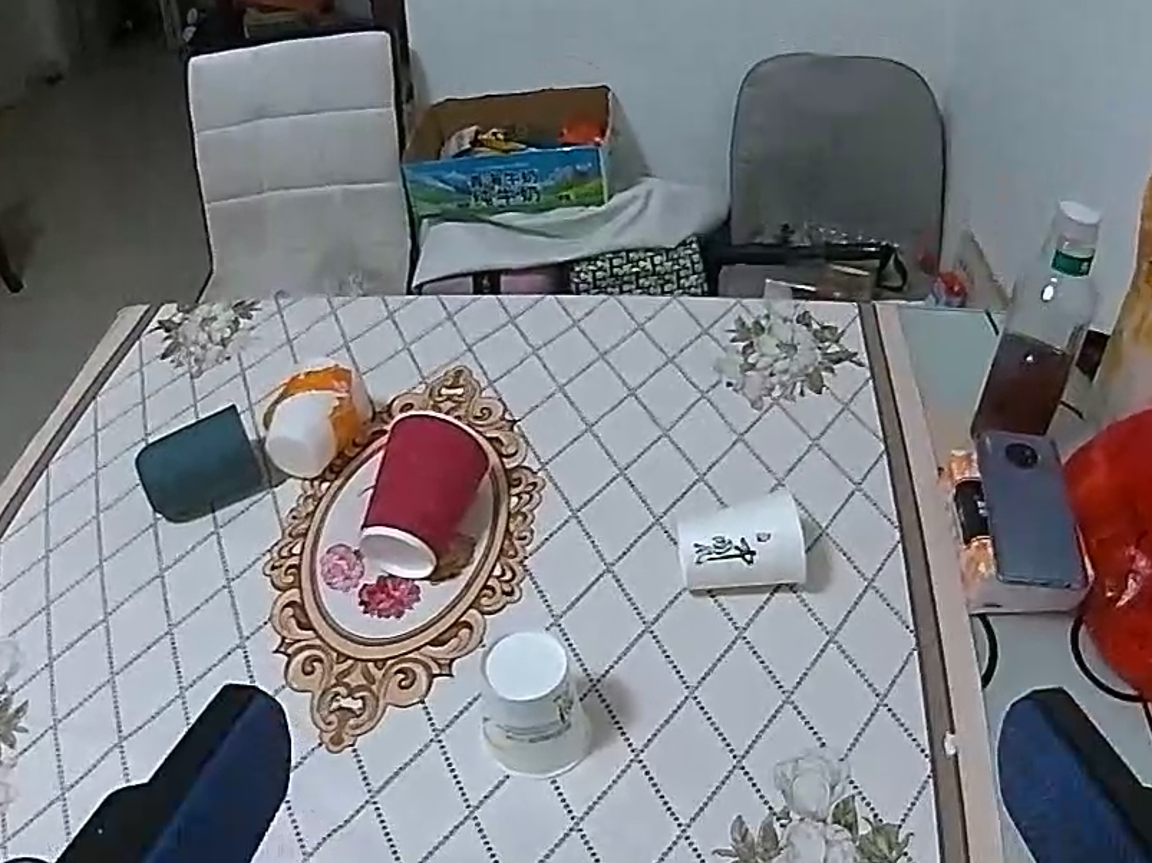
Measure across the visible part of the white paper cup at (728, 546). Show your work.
Physical size ≈ 10.2 cm
Endpoints: (679, 555), (804, 534)
Apparent size = √((804 − 679)² + (555 − 534)²) = 127 px
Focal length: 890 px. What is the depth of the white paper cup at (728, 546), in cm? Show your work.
Distance from the camera = focal length × physical size / apparent size = 890 × 10.2 / 127 = 71.5 cm
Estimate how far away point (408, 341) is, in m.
0.95
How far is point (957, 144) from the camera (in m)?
1.39
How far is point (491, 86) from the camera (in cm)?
138.7
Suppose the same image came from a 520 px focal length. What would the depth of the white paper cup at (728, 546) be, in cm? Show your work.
Distance from the camera = focal length × physical size / apparent size = 520 × 10.2 / 127 = 41.8 cm
